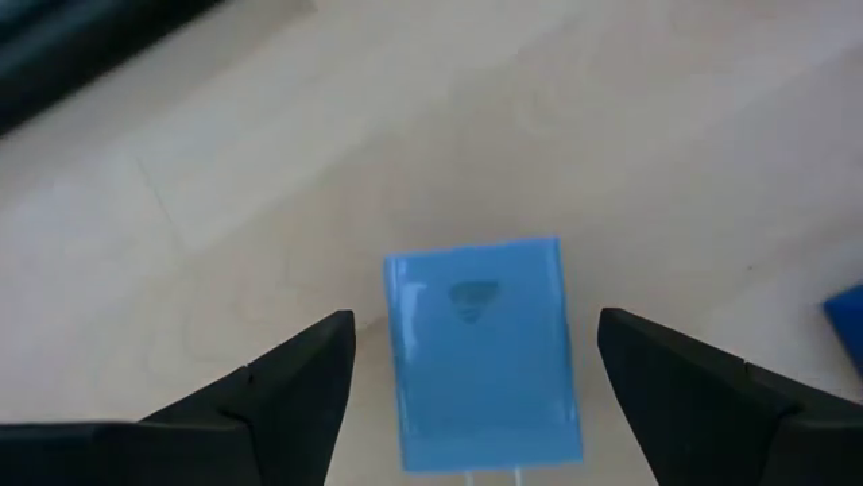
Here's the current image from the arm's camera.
fingertip-to-light blue block near (x=475, y=296) distance	0.007 meters.
